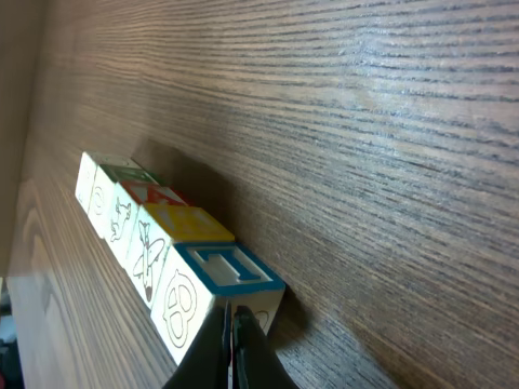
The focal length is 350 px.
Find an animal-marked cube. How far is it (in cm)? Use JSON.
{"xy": [216, 273], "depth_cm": 10.8}
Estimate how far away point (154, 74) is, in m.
0.21
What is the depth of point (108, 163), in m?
0.20
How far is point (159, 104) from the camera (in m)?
0.20
